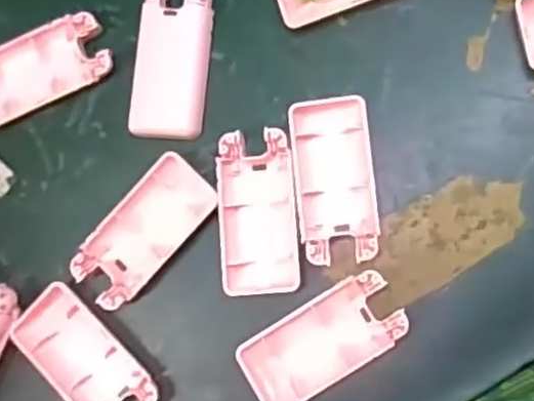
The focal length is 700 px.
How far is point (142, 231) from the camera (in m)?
0.42
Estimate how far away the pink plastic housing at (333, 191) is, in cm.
41.2
